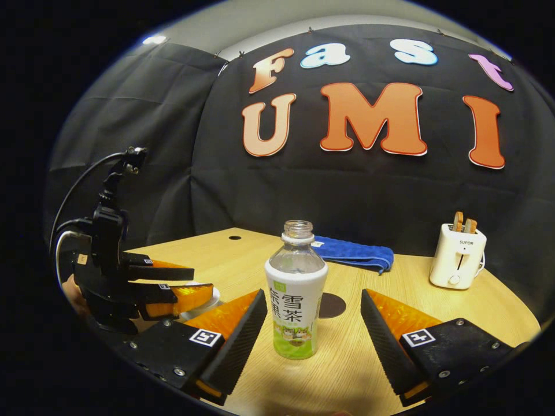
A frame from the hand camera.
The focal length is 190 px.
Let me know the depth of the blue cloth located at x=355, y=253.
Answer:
0.418 meters or so.
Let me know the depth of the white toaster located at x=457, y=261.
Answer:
0.205 meters or so.
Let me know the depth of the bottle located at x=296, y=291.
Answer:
0.117 meters or so.
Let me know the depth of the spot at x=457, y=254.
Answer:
0.206 meters or so.
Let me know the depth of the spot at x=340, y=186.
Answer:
0.511 meters or so.
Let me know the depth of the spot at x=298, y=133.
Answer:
0.576 meters or so.
